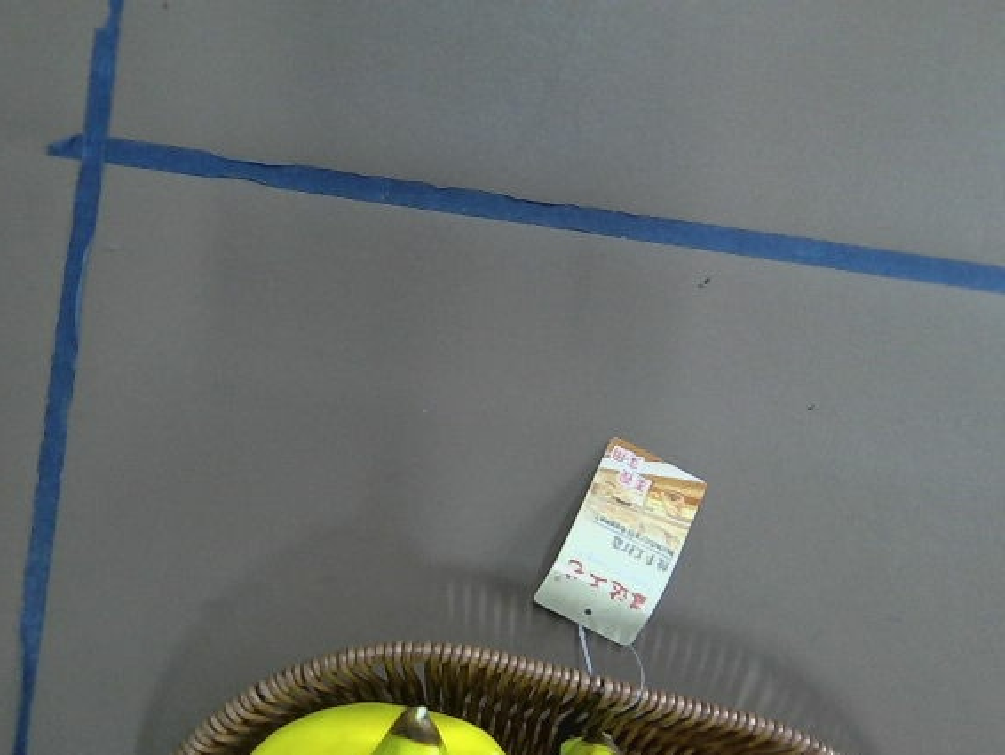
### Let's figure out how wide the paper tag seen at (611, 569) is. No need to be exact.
42 millimetres

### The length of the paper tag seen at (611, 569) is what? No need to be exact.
72 millimetres

